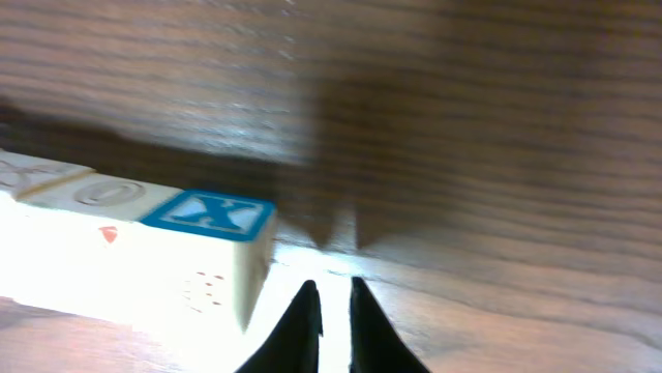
**Depth to the spot at (190, 113), please. I need it in inches.**
around 4.0 inches

**Depth to the spot at (397, 224), please. I need it in inches.**
around 4.3 inches

**Depth to the spot at (55, 127), please. I need it in inches.**
around 4.1 inches

**Depth to the spot at (637, 109), please. I need it in inches.**
around 3.8 inches

